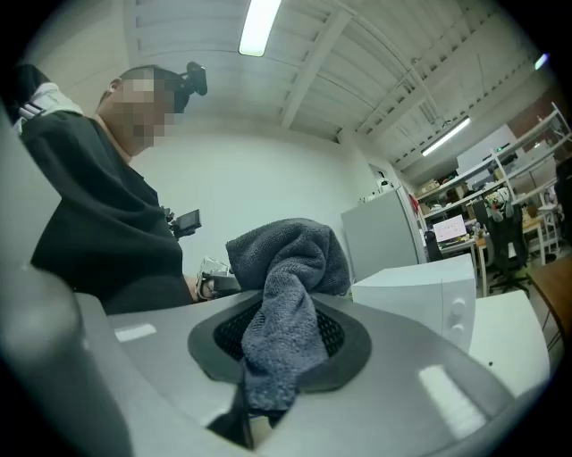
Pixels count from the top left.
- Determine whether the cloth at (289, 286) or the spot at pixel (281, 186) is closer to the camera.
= cloth at (289, 286)
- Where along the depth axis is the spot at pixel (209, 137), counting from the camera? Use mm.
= 1028
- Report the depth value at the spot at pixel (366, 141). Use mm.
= 1702
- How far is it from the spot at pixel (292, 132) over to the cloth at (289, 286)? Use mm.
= 1787
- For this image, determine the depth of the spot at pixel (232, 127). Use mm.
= 1166
